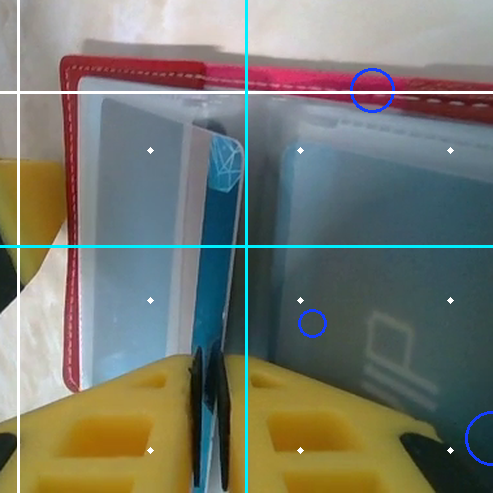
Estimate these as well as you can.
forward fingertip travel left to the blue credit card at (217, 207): 0.015 metres
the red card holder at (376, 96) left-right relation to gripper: right
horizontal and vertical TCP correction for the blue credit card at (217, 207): 0.001 metres to the right, 0.028 metres up
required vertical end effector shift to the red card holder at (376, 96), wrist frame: 0.051 metres up
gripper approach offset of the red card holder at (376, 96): 0.007 metres
